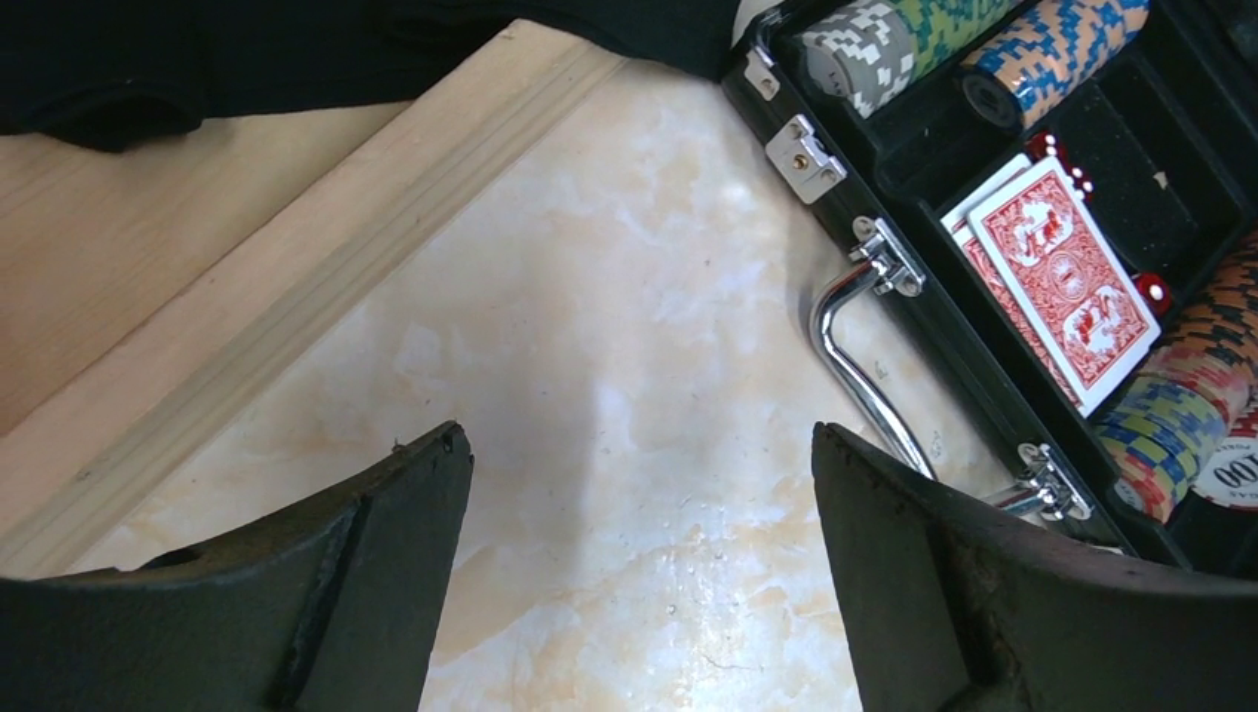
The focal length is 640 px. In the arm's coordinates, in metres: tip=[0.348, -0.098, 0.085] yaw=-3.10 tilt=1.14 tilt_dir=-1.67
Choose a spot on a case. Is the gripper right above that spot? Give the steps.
Case: at (1154, 122)
Spot straight below the gripper: (581, 463)
Error right in the picture ~ 0.270 m
Error up in the picture ~ 0.166 m
Picture right, in the arm's axes = (cos(yaw), sin(yaw)) = (cos(-3.10), sin(-3.10)) = (-0.999, -0.042)
Picture up, in the arm's axes = (-sin(yaw), cos(yaw)) = (0.042, -0.999)
Move = error right * picture right + error up * picture up = 0.270 * (-0.999, -0.042) + 0.166 * (0.042, -0.999) = (-0.263, -0.177) m
New position = tip + move = (0.348, -0.098) + (-0.263, -0.177) = (0.085, -0.275) m
Length of the move = sqrt((-0.263)**2 + (-0.177)**2) = 0.317 m
Lined up (within 0.02 m)? 0.317 >= 0.02, so no
